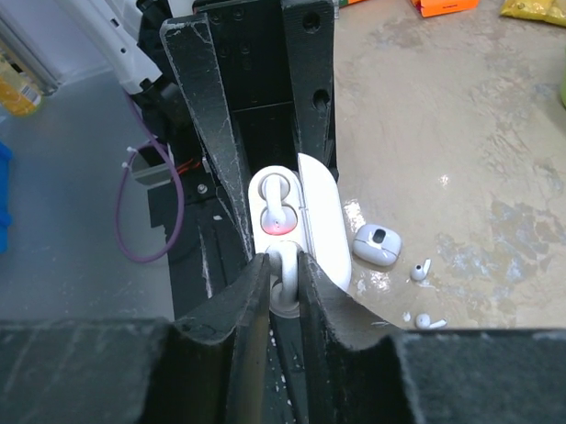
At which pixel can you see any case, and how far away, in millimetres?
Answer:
321,220, 143mm
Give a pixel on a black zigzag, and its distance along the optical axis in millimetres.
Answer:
This photo doesn't show any black zigzag.
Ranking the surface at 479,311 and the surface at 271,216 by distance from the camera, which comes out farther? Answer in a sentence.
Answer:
Between the surface at 271,216 and the surface at 479,311, the one that lies farther from the camera is the surface at 479,311.
